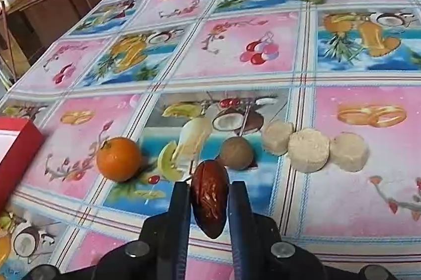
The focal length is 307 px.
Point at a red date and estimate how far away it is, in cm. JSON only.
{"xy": [209, 210], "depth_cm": 11.6}
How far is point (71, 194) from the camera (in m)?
0.236
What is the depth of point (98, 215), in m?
0.212
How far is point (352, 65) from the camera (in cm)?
24.9
